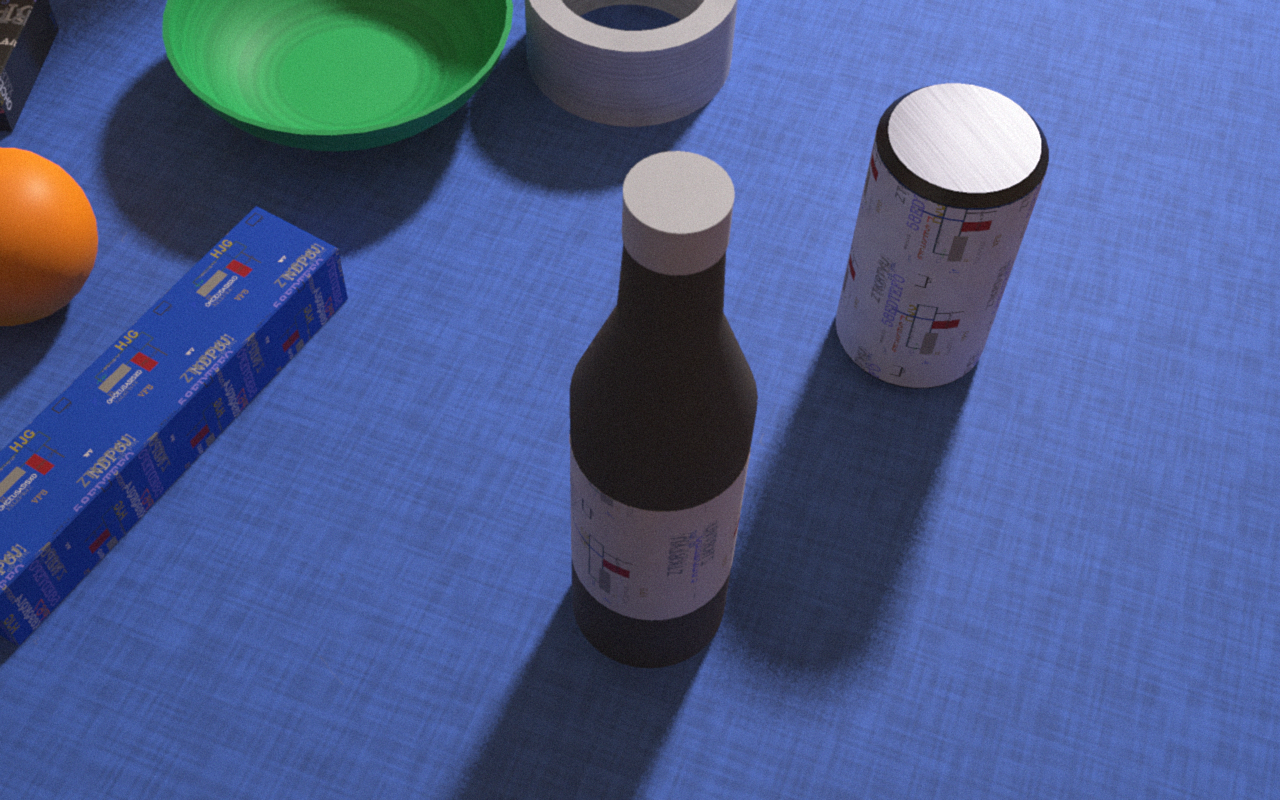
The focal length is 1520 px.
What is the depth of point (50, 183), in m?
0.63
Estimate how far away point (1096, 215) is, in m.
0.72
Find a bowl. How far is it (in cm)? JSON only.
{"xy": [335, 64], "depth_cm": 76.0}
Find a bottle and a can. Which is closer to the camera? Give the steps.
Bottle: pixel (661, 426), depth ≈ 45.7 cm
Can: pixel (938, 232), depth ≈ 57.5 cm
Compare the depths: 45.7 < 57.5
Closer to the camera: bottle
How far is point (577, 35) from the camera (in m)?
0.71
